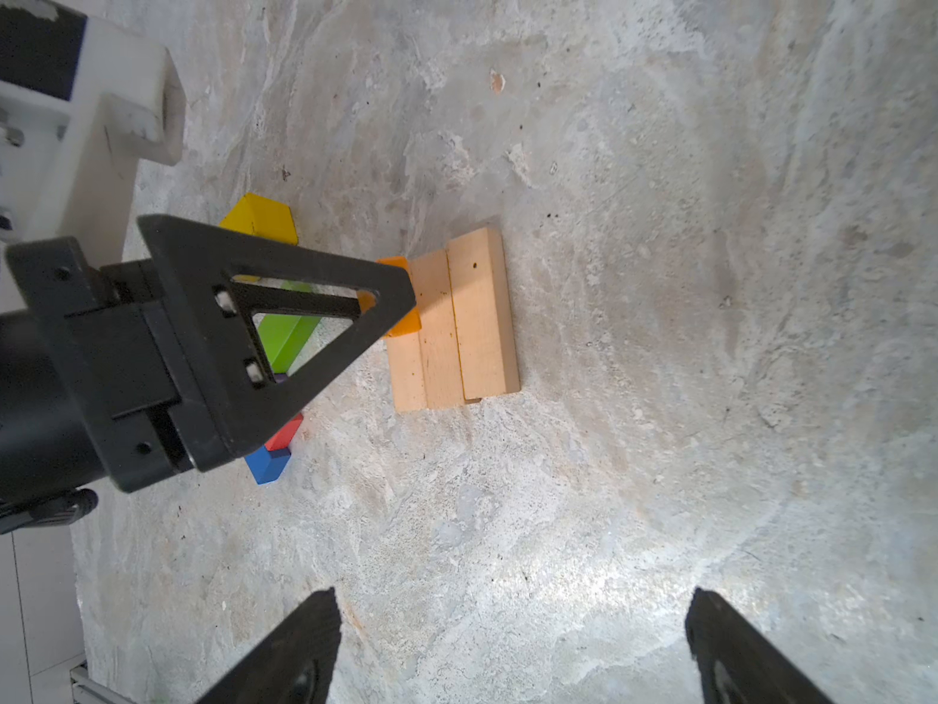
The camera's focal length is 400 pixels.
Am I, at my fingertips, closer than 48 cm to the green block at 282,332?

yes

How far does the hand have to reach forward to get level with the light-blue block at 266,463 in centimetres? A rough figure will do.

about 18 cm

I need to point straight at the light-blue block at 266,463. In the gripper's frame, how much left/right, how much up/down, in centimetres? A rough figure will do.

17 cm to the left and 9 cm down

